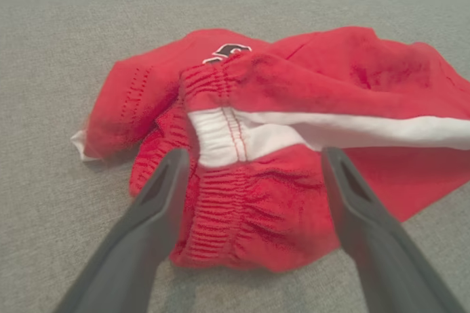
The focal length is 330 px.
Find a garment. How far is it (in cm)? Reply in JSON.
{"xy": [230, 96], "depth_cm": 12.7}
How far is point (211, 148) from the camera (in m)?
0.12
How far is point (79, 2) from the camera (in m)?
0.29
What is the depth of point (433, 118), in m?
0.17
